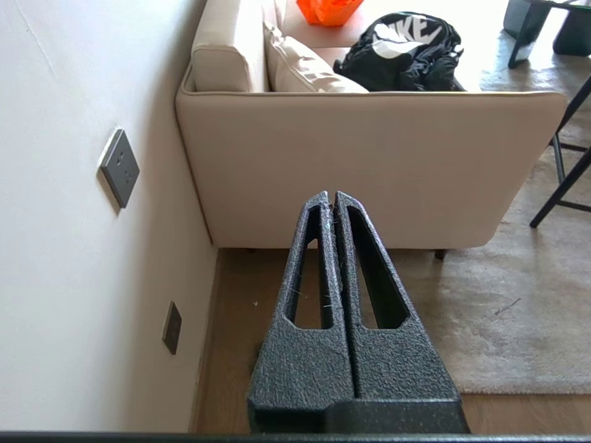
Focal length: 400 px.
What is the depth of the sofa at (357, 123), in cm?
87.5
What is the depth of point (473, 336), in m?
1.205
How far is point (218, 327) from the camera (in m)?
1.232
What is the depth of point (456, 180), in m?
1.002
